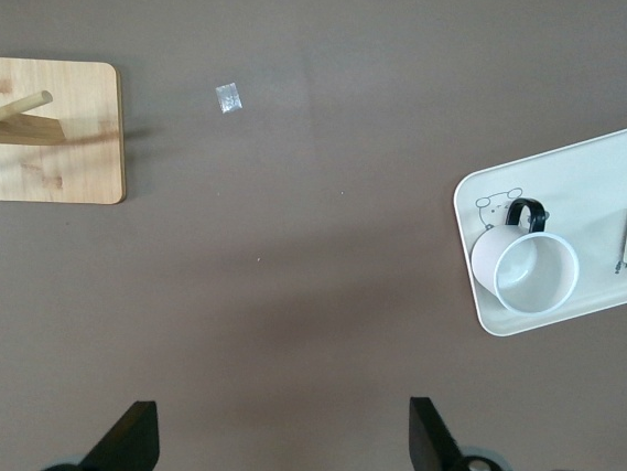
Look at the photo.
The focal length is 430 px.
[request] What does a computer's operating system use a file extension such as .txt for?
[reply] It uses the extension to help tell what type of file it is and which program should open it.
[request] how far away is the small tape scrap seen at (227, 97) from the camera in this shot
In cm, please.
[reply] About 49.8 cm
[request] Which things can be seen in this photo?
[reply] In view are a white mug with a black handle, a white tray with a line drawing on it, part of a wooden stand with a peg, a small shiny scrap, and two dark gripper fingers on a grey-brown surface.
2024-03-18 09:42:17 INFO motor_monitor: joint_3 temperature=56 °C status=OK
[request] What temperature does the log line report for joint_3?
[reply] The log line reports a temperature of 56 °C for joint_3.
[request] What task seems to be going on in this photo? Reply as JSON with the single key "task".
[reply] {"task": "possibly moving a mug between a tray and a wooden stand"}
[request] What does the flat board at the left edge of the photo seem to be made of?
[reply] It seems to be made of light-coloured wood.
